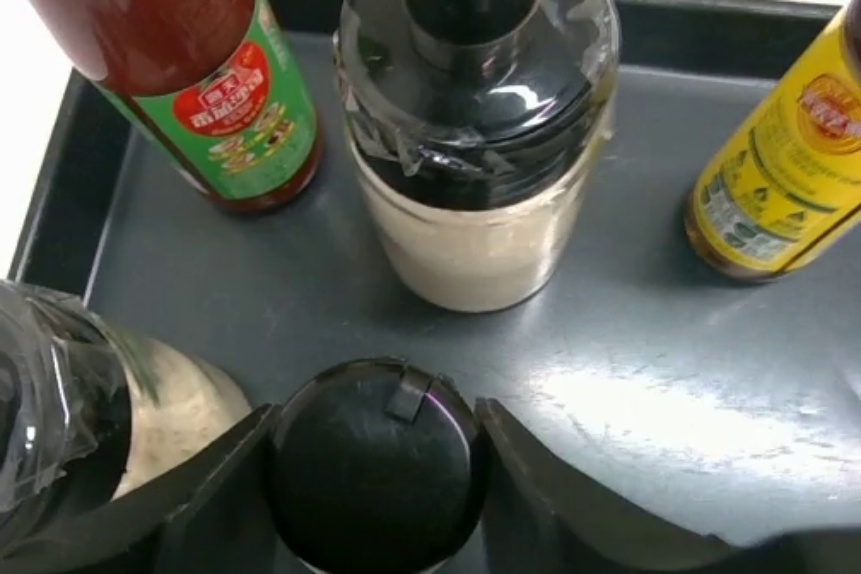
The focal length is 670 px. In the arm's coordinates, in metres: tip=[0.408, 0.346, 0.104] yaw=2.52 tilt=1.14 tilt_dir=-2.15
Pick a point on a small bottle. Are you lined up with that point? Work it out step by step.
Small bottle: at (849, 128)
Going straight down, the gripper lands at: (380, 417)
Offset right in the image: about 0.101 m
Offset up in the image: about 0.054 m
Image right, in the arm's axes = (cos(yaw), sin(yaw)) = (cos(2.52), sin(2.52)) = (-0.813, 0.582)
Image up, in the arm's axes = (-sin(yaw), cos(yaw)) = (-0.582, -0.813)
Move = offset right * image right + offset up * image up = 0.101 * (-0.813, 0.582) + 0.054 * (-0.582, -0.813) = (-0.114, 0.015) m
New position = tip + move = (0.408, 0.346) + (-0.114, 0.015) = (0.294, 0.361) m
Distance to move = sqrt((-0.114)^2 + 0.015^2) = 0.115 m
Lined up (within 0.02 m)? 0.115 >= 0.02, so no
